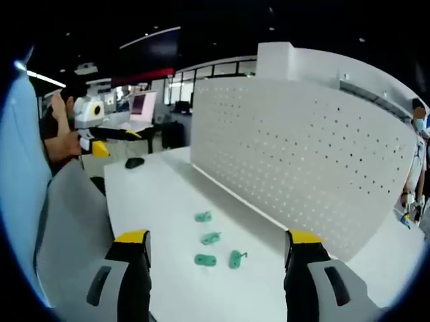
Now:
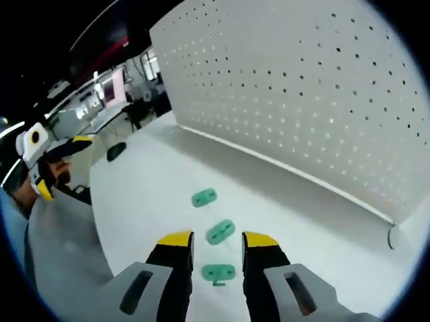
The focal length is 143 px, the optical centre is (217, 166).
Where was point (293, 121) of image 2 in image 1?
[269, 184]
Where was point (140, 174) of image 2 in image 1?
[156, 189]
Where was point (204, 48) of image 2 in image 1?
[230, 121]
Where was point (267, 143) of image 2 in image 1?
[250, 194]
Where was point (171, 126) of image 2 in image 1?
[185, 162]
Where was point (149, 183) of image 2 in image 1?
[163, 197]
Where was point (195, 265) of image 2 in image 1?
[190, 254]
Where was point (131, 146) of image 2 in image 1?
[148, 164]
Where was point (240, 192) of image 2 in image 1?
[226, 219]
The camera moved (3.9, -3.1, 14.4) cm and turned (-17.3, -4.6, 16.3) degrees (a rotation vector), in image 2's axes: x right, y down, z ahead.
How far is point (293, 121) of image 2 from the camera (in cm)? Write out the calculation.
Match in image 1: (269, 184)
Lens distortion: too large to triangulate
Depth by eye: about 19.3 cm
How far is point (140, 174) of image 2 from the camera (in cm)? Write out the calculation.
Match in image 1: (156, 189)
Lens distortion: too large to triangulate
Depth by eye: about 32.9 cm
